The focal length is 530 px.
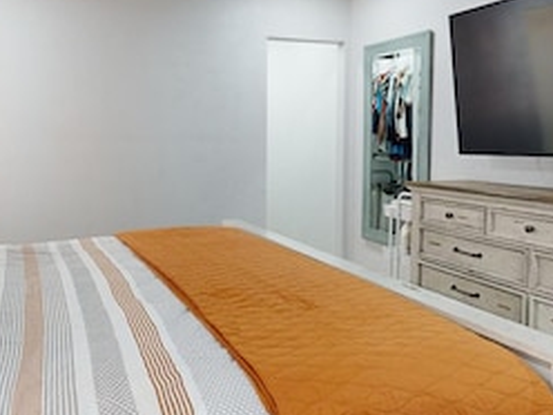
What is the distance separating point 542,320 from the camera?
252 cm

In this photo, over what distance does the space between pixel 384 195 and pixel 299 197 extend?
984 millimetres

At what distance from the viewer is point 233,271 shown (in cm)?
178

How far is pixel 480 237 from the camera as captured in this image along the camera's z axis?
2.80 meters

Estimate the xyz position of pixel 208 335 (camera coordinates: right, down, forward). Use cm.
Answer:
(-17, 30, 130)

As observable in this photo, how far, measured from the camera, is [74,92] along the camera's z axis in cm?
352

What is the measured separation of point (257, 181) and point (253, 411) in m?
3.26

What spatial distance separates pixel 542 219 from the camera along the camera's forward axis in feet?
8.20

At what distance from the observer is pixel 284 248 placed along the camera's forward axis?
2213 mm

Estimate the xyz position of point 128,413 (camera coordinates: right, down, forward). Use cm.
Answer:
(-26, 35, 92)

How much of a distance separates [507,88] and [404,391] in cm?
232

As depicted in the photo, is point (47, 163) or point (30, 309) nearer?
point (30, 309)

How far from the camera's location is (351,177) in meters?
4.50

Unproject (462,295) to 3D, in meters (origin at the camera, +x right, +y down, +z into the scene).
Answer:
(0.91, 0.43, 2.92)

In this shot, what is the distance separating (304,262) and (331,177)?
281 centimetres

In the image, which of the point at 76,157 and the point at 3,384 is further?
the point at 76,157

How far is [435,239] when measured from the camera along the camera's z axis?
3082 millimetres

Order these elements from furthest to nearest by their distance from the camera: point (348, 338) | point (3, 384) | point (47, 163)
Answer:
point (47, 163), point (348, 338), point (3, 384)

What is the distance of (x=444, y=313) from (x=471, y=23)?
209cm

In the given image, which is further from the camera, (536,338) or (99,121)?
(99,121)

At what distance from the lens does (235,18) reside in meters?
3.94

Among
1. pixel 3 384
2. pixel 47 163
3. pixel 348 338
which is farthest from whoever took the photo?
pixel 47 163

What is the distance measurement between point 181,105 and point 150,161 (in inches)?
18.8
